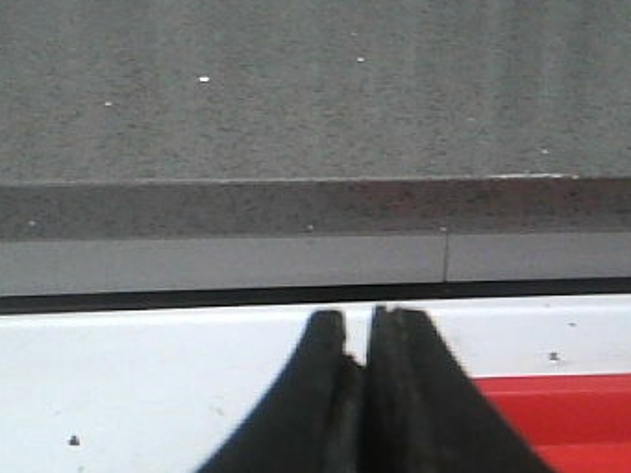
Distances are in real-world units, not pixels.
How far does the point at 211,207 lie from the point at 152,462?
0.500ft

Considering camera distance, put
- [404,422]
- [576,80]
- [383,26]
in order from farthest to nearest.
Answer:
1. [383,26]
2. [576,80]
3. [404,422]

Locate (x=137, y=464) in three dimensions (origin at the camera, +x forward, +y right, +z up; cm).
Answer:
(49.3, -9.2, -11.8)

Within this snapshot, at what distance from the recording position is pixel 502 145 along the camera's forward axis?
58.3 cm

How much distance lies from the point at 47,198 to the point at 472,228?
0.260 metres

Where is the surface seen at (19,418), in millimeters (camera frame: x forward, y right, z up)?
(524, -162, -99)

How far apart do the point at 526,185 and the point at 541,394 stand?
5.31 inches

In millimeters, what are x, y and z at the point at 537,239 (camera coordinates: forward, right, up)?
(587, 145, -2)

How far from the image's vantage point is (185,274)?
1.960ft

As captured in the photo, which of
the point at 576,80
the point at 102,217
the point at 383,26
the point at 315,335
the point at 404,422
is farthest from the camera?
the point at 383,26

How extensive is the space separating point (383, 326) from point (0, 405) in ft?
1.524

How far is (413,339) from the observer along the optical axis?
0.109 meters

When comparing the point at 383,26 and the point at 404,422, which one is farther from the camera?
the point at 383,26

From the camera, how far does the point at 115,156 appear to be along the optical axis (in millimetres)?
575

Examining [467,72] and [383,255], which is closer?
[383,255]

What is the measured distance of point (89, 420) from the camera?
1.710 ft

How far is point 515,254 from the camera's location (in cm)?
59.5

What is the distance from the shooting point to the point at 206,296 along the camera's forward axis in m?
0.612

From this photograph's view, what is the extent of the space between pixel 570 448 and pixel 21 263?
349 millimetres

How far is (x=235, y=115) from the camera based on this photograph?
0.623 m

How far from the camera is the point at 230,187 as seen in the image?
551 millimetres

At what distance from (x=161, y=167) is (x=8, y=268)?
11.9 centimetres
